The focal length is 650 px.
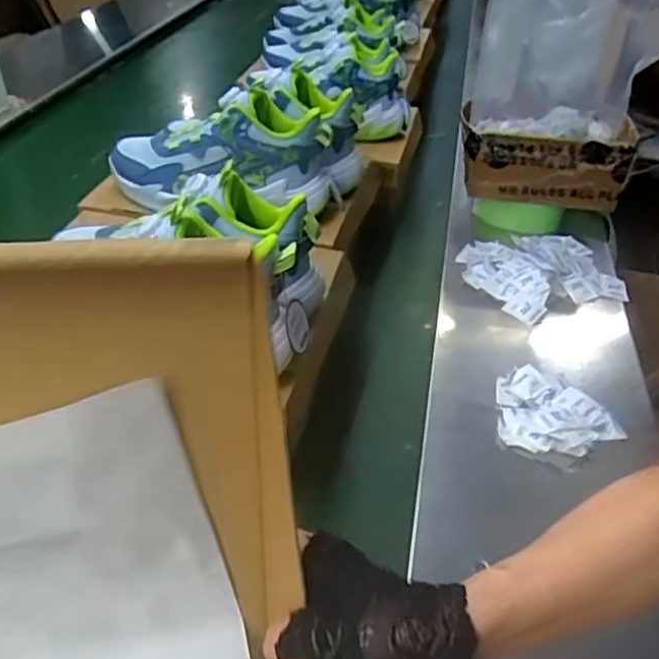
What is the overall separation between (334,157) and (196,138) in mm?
166

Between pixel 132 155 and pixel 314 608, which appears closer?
pixel 314 608

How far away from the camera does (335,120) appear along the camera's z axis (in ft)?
2.588

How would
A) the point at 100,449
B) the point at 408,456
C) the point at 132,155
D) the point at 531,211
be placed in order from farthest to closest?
the point at 531,211 > the point at 132,155 > the point at 408,456 > the point at 100,449

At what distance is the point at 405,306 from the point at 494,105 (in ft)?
1.225

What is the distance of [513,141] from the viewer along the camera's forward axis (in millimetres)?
892

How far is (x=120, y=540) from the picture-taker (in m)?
0.321

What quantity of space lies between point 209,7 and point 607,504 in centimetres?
204.9

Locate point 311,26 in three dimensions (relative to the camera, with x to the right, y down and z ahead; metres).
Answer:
(-0.035, -0.578, 1.242)

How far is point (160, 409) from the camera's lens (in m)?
0.308

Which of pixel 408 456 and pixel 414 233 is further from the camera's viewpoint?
pixel 414 233

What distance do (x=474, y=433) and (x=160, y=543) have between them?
431 millimetres

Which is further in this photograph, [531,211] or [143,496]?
[531,211]

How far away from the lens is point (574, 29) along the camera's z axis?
0.865 metres

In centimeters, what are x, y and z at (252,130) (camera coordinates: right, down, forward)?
(-8.5, -21.8, 71.5)

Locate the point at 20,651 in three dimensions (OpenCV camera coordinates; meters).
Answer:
(-0.156, 0.162, 0.333)

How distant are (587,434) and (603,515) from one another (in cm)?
30.0

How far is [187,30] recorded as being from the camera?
75.50 inches

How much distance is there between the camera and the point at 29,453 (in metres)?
0.292

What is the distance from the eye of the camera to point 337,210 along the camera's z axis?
2.698ft

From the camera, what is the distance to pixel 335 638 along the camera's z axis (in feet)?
0.997

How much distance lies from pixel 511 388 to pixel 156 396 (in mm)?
479

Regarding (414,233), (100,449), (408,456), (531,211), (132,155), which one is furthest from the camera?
(414,233)
